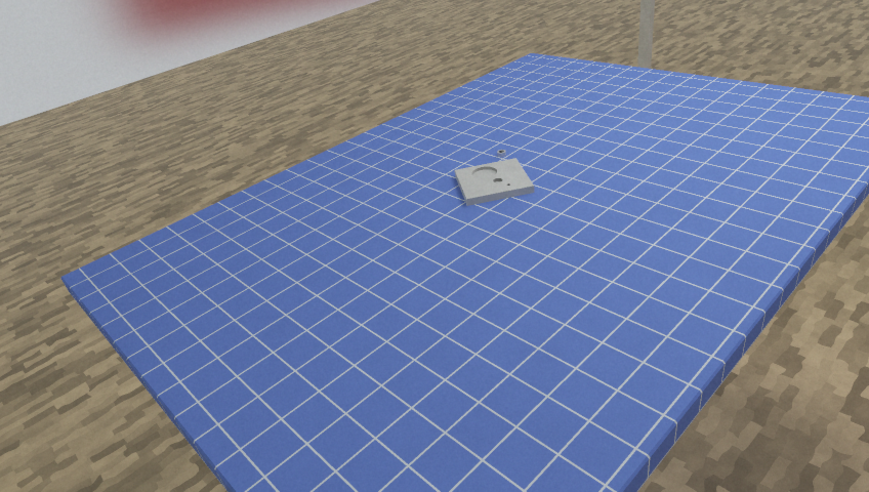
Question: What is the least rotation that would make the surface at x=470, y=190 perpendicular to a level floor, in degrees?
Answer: 90

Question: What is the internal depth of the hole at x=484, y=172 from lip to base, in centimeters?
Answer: 0.5

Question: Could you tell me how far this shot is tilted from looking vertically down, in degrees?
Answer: 57

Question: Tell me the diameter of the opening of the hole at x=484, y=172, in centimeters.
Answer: 3.7

